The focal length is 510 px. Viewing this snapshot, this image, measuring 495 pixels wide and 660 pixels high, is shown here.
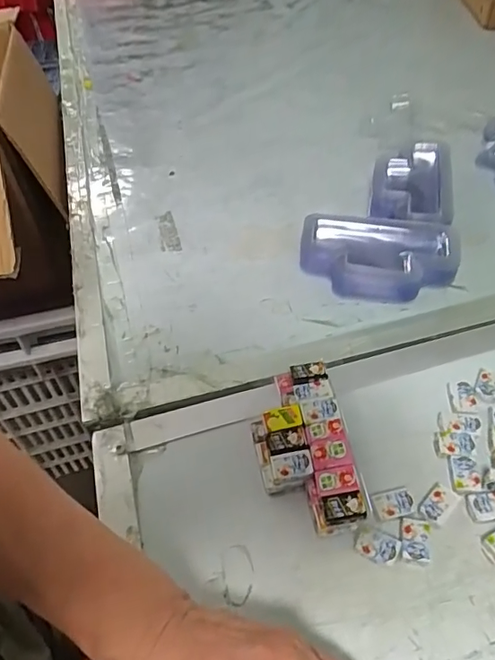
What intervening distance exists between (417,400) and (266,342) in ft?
0.43

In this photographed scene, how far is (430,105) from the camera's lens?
74.7cm

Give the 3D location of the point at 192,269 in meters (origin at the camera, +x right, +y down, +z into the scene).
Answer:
(-0.054, -0.059, 0.498)

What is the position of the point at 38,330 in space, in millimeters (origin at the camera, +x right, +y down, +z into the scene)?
(-268, 1, 650)

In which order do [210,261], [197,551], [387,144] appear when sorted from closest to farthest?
[197,551], [210,261], [387,144]

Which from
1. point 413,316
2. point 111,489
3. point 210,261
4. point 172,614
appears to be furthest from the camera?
point 210,261

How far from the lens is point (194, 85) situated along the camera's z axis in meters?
0.82

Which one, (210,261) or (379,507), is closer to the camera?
(379,507)

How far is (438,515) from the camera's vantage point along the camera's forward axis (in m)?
0.32

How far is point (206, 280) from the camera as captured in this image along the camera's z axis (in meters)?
0.49

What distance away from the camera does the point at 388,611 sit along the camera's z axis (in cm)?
29.3

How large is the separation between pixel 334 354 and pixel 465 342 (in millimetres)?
111

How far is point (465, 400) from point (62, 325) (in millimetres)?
490

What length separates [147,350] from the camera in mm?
438

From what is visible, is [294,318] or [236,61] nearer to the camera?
[294,318]

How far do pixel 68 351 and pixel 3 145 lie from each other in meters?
0.29

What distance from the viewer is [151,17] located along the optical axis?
3.300 ft

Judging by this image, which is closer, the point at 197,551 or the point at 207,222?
the point at 197,551

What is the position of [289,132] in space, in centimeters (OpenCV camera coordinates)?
(5.4, -25.7, 66.0)

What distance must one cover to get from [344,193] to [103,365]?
35.4cm

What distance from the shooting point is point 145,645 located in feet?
0.79

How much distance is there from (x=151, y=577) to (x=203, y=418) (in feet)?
0.45

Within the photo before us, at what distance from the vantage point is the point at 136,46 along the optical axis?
3.013 feet
